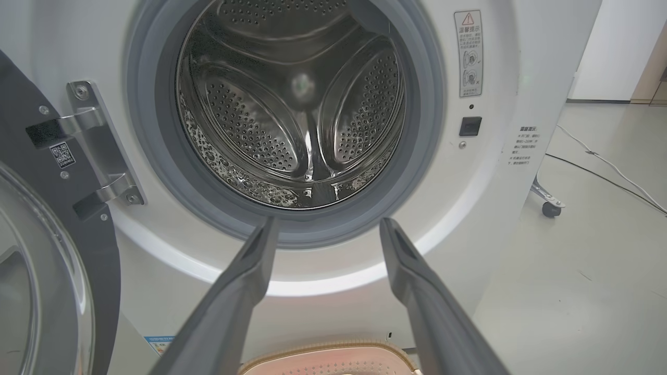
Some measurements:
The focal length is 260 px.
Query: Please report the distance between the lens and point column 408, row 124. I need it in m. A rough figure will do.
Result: About 0.27 m from the camera.
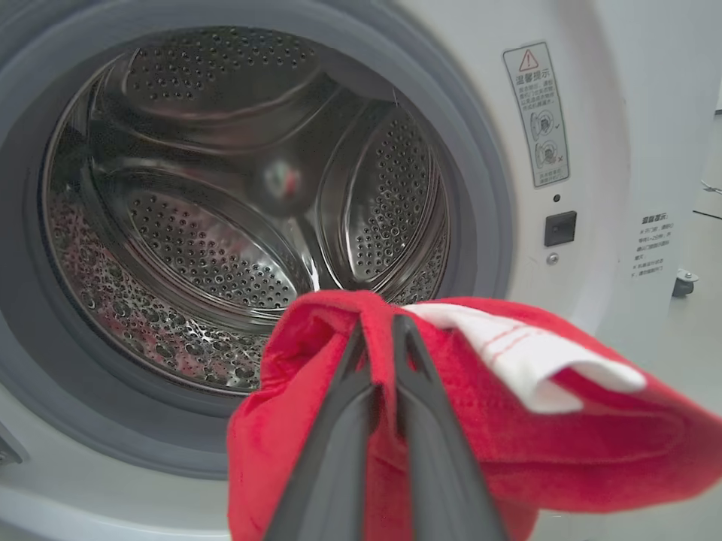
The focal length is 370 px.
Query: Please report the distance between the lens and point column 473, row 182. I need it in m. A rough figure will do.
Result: About 0.20 m from the camera.
